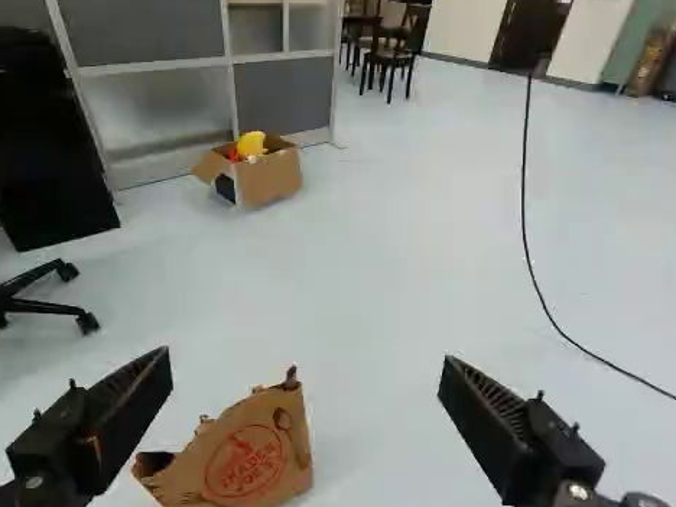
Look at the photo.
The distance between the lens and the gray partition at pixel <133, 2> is 5 ft.
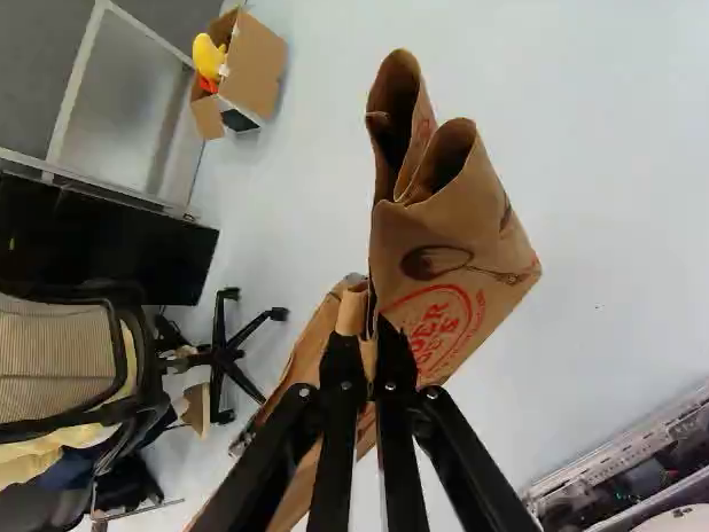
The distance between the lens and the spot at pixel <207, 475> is 5 ft.
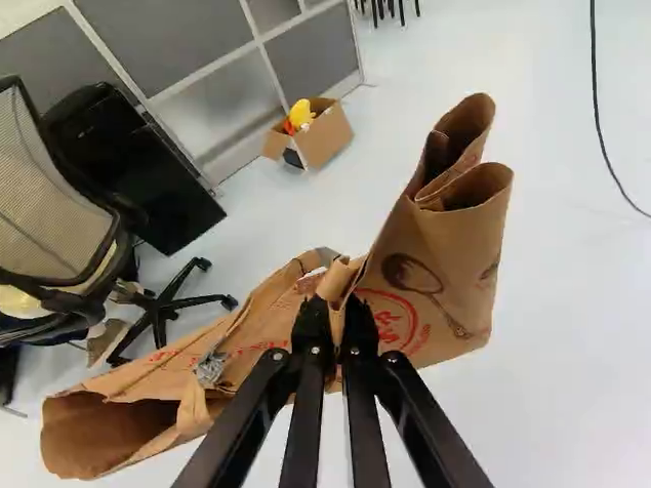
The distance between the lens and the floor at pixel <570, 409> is 2 ft.
